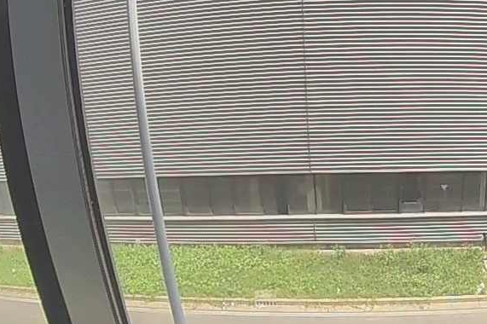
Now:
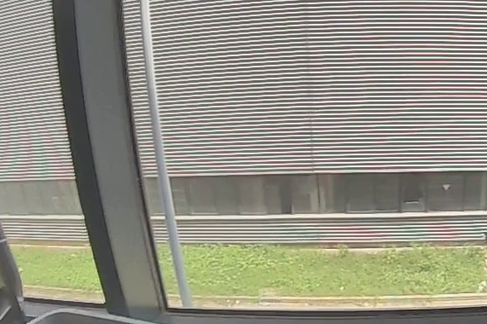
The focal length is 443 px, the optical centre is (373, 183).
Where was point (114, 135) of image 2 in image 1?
[61, 154]
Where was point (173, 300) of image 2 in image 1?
out of view
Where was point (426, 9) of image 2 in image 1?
out of view
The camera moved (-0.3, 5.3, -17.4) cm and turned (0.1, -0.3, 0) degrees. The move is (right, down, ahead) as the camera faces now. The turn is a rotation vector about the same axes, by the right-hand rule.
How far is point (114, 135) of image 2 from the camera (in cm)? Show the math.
Match in image 1: (61, 154)
Lens distortion: too large to triangulate
Estimated depth: about 90.1 cm
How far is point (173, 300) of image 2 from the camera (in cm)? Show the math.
Match in image 1: out of view, so can't triangulate
Estimated depth: about 112.0 cm
